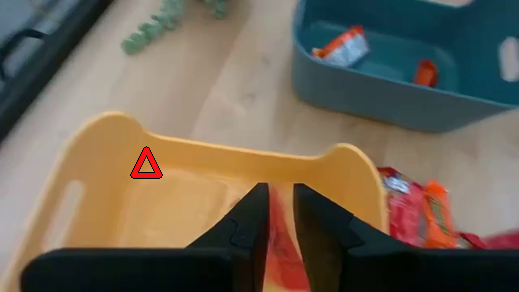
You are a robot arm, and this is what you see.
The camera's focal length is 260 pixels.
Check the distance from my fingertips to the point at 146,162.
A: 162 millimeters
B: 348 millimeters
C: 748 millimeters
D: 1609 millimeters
A: 162 millimeters
